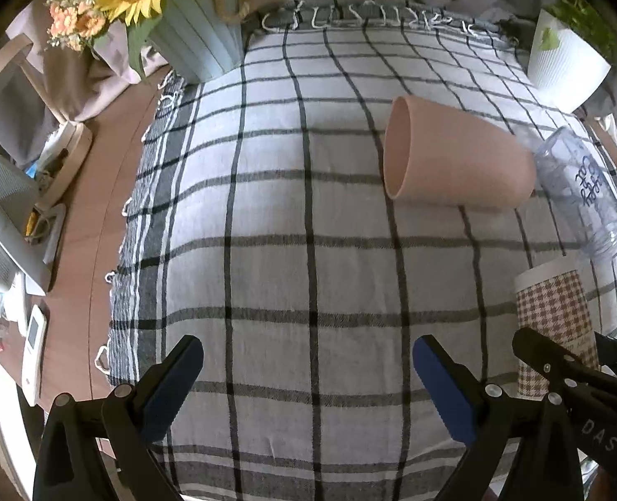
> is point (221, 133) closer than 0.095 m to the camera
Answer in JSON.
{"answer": false}
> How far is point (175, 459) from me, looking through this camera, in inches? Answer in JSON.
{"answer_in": 5.2}
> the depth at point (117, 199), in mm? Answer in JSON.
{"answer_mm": 230}
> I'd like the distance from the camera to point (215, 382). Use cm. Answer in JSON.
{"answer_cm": 15.2}
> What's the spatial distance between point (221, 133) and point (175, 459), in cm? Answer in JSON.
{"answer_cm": 30.0}
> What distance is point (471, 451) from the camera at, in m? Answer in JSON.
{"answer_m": 0.039}
